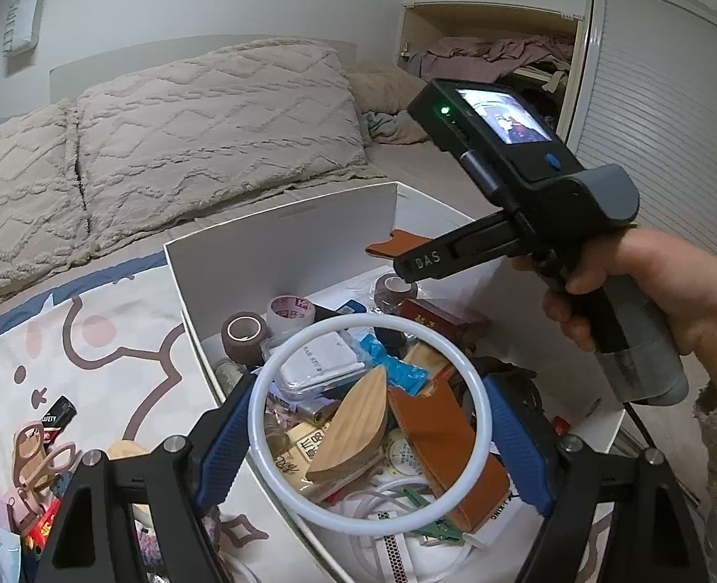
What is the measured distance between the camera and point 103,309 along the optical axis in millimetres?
279

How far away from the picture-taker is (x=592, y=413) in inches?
8.06

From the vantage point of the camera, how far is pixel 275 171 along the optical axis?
1.988 feet

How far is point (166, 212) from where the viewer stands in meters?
0.49

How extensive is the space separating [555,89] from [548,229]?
102.0 cm

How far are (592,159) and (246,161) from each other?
0.99 meters

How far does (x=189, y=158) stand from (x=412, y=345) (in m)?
0.53

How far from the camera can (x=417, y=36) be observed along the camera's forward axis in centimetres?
111.8

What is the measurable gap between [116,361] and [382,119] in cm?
98.3

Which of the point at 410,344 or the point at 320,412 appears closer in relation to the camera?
the point at 320,412

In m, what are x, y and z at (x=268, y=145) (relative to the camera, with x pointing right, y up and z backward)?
(-0.189, 0.302, -0.598)

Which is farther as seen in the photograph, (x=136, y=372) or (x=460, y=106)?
(x=136, y=372)

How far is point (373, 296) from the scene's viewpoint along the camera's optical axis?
0.36m

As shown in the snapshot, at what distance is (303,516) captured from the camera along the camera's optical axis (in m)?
0.08

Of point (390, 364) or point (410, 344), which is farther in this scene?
point (410, 344)

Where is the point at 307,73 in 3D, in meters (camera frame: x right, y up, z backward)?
(-0.127, 0.522, -0.632)

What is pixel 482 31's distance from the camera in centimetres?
100.9

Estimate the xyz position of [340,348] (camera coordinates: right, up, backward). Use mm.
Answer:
(-15, -46, -254)

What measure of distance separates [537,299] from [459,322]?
0.259ft

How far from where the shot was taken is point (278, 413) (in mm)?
209

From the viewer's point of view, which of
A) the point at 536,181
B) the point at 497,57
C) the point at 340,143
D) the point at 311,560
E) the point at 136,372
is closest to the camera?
the point at 536,181

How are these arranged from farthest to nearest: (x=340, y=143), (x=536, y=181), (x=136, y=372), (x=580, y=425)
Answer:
(x=340, y=143)
(x=136, y=372)
(x=580, y=425)
(x=536, y=181)

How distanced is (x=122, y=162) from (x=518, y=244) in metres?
0.64
